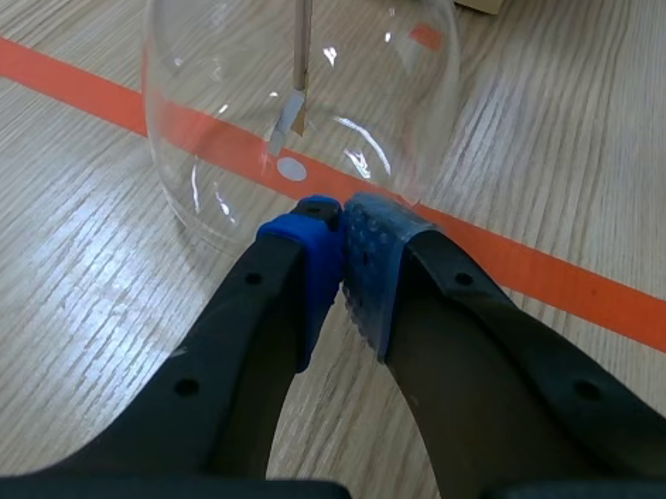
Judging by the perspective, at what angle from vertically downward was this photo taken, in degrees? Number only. 34
